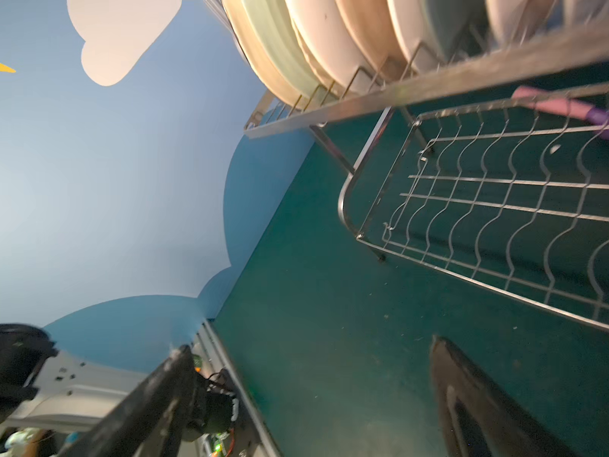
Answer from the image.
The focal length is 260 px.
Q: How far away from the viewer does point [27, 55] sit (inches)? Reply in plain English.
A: By my estimate, point [27, 55] is 19.6 inches from the camera.
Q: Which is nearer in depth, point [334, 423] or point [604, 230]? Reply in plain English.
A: In the depth comparison of point [334, 423] and point [604, 230], the closer one is point [604, 230].
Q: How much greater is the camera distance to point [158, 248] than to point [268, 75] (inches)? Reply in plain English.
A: How much farther point [158, 248] is than point [268, 75] from the camera: 19.0 inches.
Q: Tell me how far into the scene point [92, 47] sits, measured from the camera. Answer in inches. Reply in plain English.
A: The depth at point [92, 47] is 21.5 inches.
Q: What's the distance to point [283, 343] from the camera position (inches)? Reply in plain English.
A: The distance between the lens and point [283, 343] is 21.7 inches.
